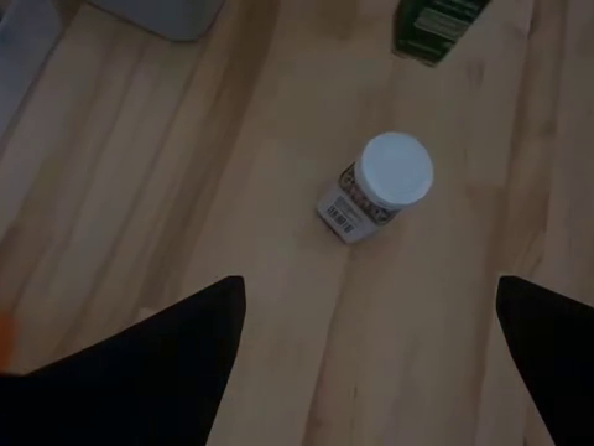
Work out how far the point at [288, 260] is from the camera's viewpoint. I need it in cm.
31.2 centimeters
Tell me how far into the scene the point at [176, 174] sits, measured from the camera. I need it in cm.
31.2 centimeters
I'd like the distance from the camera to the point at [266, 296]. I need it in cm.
30.3 centimeters
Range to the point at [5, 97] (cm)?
30.4 centimeters
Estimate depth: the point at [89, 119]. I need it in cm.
31.1 centimeters
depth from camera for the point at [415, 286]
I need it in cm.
32.4 centimeters
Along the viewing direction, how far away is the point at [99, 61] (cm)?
32.2 centimeters
